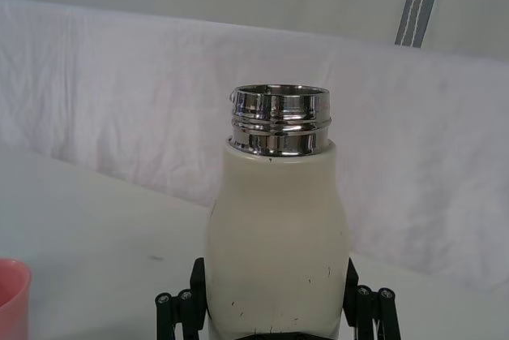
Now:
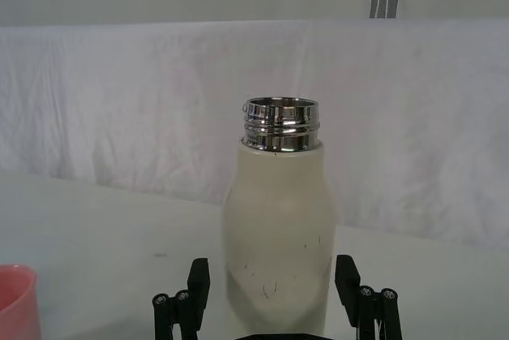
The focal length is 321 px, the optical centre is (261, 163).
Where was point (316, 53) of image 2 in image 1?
[339, 72]
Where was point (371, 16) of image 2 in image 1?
[396, 43]
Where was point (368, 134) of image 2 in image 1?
[380, 160]
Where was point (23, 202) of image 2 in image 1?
[22, 182]
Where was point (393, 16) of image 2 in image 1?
[419, 46]
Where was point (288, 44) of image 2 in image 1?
[311, 59]
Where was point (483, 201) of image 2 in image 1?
[486, 244]
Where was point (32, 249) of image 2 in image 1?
[26, 235]
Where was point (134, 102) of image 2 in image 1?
[146, 94]
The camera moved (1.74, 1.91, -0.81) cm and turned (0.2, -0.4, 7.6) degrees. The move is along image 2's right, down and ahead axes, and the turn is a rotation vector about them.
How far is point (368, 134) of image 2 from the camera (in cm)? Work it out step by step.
In image 1: (380, 160)
Lens distortion: small
Corrected for the turn = (380, 160) rotated by (-0.2, 0.4, -7.6) degrees = (381, 145)
Disparity in x = 381 − 368 = 13 px
Pixels from centre = 381 − 261 = 120 px
Depth = (focal length × move right − pixels from centre × move ahead) / disparity = (321 × 1.74 − 120 × (-0.81)) / 13 = (558.54 − (-97.2)) / 13 = 655.74 / 13 = 50.4 cm
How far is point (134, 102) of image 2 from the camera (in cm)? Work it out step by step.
In image 1: (146, 94)
Lens distortion: small
Corrected for the turn = (146, 94) rotated by (-0.2, 0.4, -7.6) degrees = (141, 111)
Disparity in y = 111 − 102 = 9 px, too small to triangulate
Depth ≈ 63.6 cm
